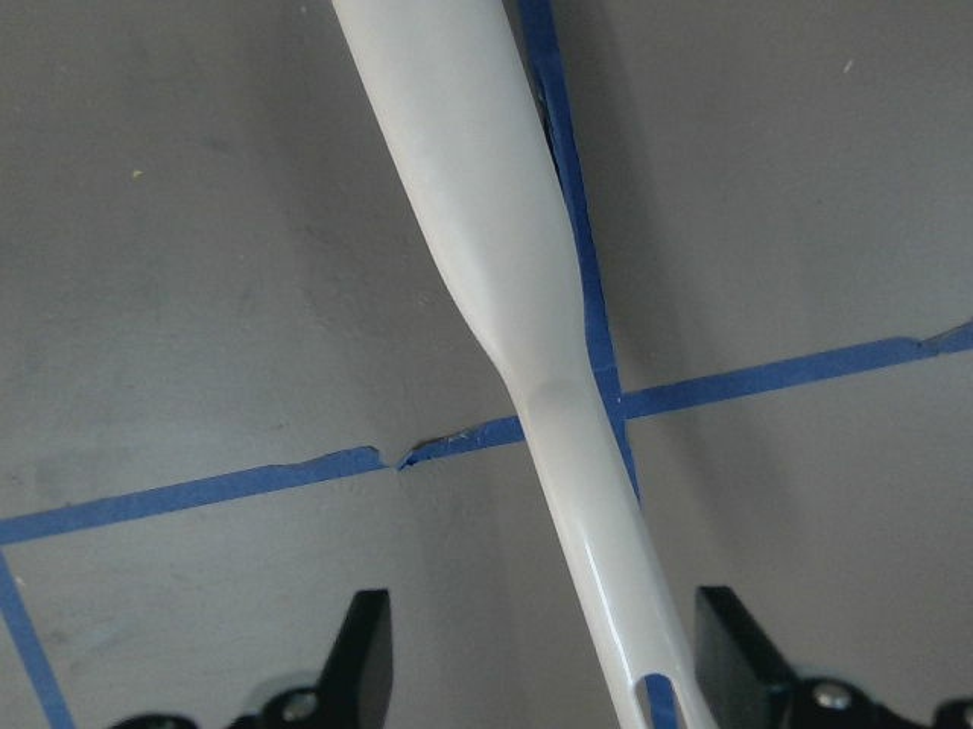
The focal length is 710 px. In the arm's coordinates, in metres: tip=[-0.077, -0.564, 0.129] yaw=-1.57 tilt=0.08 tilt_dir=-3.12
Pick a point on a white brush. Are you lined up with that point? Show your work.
White brush: at (437, 61)
Going straight down, the gripper lands at: (524, 479)
Error right in the image ~ -0.022 m
Error up in the image ~ 0.128 m
Image right, in the arm's axes = (cos(yaw), sin(yaw)) = (cos(-1.57), sin(-1.57)) = (0.001, -1.000)
Image up, in the arm's axes = (-sin(yaw), cos(yaw)) = (1.000, 0.001)
Move = error right * image right + error up * image up = -0.022 * (0.001, -1.000) + 0.128 * (1.000, 0.001) = (0.128, 0.022) m
Target = tip + move = (-0.077, -0.564) + (0.128, 0.022) = (0.051, -0.542) m
Length of the move = sqrt(0.128**2 + 0.022**2) = 0.130 m
Lined up (within 0.02 m)? 0.130 >= 0.02, so no
